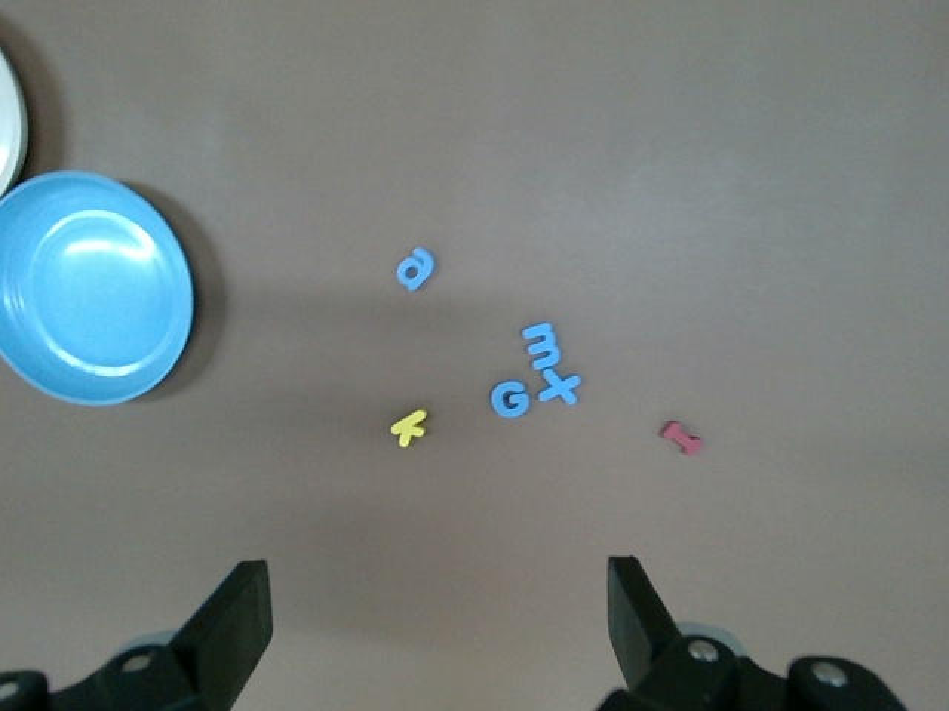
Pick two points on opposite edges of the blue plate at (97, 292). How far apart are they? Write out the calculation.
Physical span ≈ 19.8 cm
Edges: (97, 175), (97, 405)
Span in pixels = 405 − 175 = 230 px
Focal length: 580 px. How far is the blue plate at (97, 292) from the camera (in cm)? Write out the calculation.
Distance from the camera = focal length × physical span / span in pixels = 580 × 19.8 / 230 = 49.9 cm
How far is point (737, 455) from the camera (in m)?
0.485
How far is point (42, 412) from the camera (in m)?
0.536
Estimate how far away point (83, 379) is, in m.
0.515
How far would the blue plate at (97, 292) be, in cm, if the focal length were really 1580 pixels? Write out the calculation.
Distance from the camera = focal length × physical span / span in pixels = 1580 × 19.8 / 230 = 136.0 cm
